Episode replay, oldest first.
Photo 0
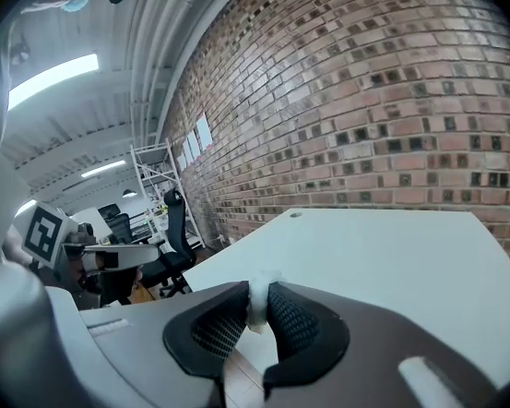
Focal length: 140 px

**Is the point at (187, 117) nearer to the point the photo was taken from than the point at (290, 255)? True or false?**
false

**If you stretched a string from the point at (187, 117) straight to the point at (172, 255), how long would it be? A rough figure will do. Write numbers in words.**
one hundred fifty-two centimetres

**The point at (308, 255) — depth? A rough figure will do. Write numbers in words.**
thirty-three centimetres

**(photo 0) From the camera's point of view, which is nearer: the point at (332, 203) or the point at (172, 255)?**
the point at (332, 203)

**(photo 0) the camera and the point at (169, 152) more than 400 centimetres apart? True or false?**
false

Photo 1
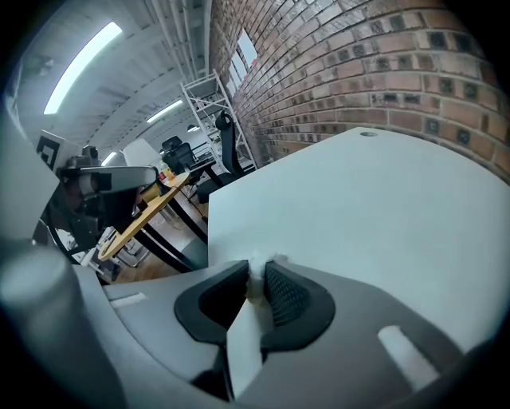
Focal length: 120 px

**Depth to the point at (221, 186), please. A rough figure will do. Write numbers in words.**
one hundred twelve centimetres

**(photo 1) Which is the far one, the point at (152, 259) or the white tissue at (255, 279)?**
the point at (152, 259)

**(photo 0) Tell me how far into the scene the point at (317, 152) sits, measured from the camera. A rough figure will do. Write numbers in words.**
fifty-six centimetres

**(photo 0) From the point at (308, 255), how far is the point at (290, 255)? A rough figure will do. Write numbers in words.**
five centimetres

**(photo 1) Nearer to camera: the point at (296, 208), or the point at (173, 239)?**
the point at (296, 208)

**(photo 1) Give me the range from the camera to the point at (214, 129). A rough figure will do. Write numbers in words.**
one hundred eighty-eight centimetres

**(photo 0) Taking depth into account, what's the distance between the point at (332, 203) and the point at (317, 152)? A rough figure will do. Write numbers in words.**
twenty-four centimetres

